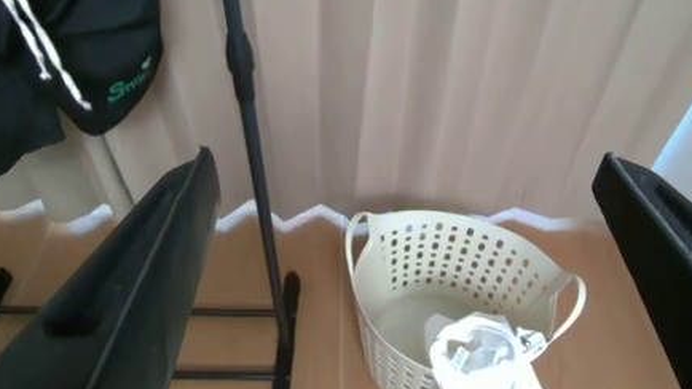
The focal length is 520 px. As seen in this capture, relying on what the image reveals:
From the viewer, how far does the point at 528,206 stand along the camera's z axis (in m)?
1.524

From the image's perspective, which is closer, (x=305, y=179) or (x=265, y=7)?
(x=265, y=7)

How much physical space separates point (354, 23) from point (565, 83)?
1.712 ft

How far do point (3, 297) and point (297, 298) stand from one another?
2.501 feet

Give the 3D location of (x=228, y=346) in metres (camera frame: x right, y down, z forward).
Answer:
(-0.285, 0.375, 1.266)

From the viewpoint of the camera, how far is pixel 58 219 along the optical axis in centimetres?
146.8

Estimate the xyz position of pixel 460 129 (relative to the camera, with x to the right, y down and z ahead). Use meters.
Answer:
(0.292, -0.163, 1.280)

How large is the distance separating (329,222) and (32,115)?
3.070ft

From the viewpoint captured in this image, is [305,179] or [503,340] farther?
[305,179]

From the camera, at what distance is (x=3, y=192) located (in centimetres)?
141.2

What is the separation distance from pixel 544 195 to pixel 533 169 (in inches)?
5.14

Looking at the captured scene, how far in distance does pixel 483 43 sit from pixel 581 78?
0.271 metres

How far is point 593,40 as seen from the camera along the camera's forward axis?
1088 mm

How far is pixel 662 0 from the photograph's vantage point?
3.314 ft

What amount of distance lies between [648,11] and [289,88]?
0.795 metres

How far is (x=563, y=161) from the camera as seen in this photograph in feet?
4.542

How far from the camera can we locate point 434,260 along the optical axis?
1247mm

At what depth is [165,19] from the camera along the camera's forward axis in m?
1.078

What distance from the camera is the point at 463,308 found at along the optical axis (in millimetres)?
1301

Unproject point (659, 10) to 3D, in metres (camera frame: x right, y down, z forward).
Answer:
(0.659, -0.387, 1.027)
